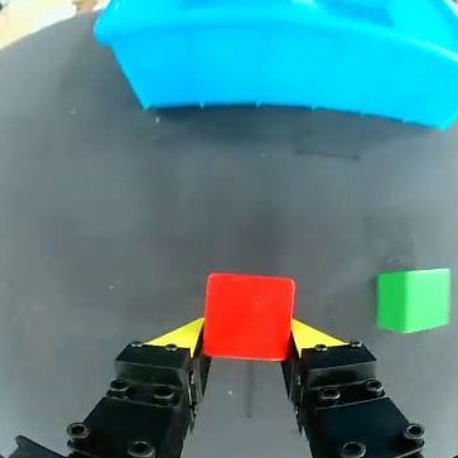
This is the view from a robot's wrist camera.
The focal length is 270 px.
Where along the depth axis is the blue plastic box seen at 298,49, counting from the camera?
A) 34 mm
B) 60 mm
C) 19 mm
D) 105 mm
D
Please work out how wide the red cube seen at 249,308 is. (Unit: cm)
3.2 cm
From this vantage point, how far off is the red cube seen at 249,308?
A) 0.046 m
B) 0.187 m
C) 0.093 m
C
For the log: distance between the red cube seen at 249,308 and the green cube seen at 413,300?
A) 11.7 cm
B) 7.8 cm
B
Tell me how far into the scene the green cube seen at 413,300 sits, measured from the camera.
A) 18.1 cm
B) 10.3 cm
B
